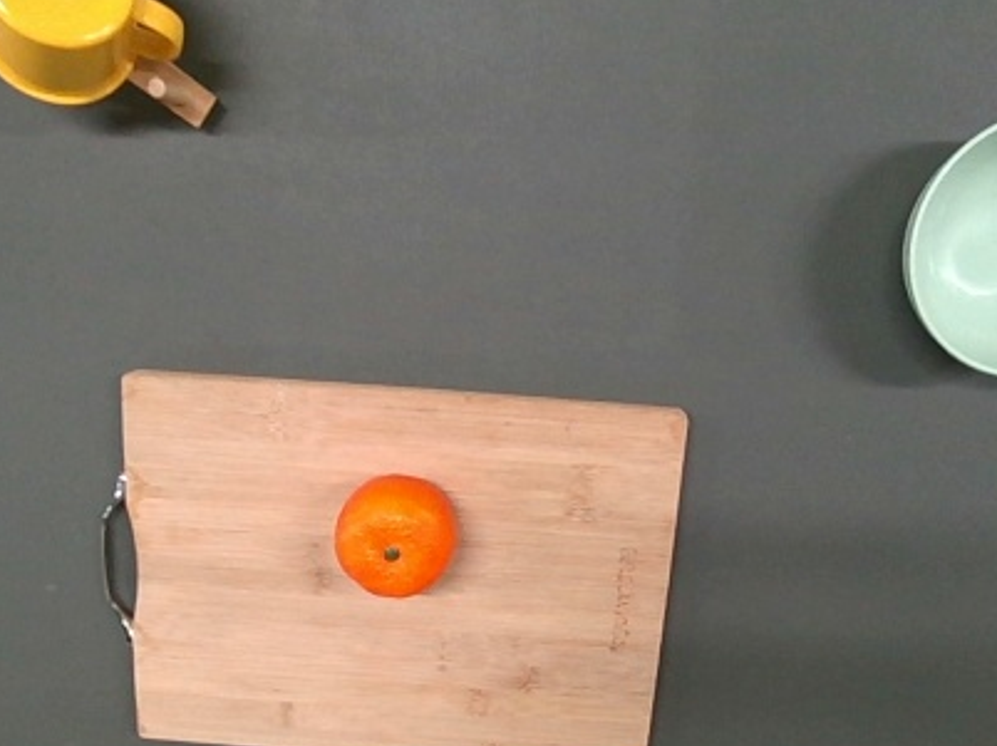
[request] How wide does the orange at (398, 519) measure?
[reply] 6.7 cm
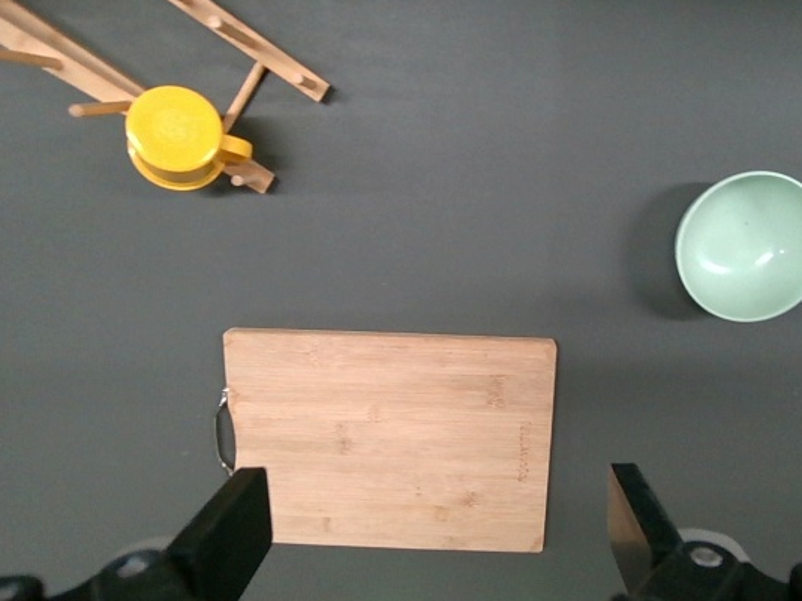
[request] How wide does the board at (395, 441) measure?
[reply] 32.6 cm
